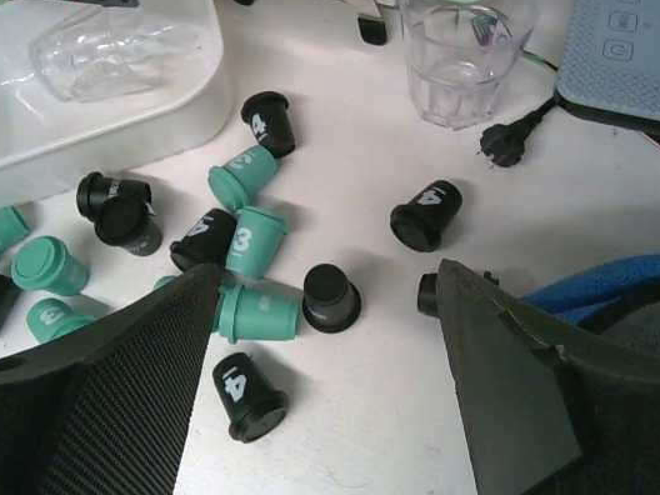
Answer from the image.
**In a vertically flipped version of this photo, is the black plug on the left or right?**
right

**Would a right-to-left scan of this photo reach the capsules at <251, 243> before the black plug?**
no

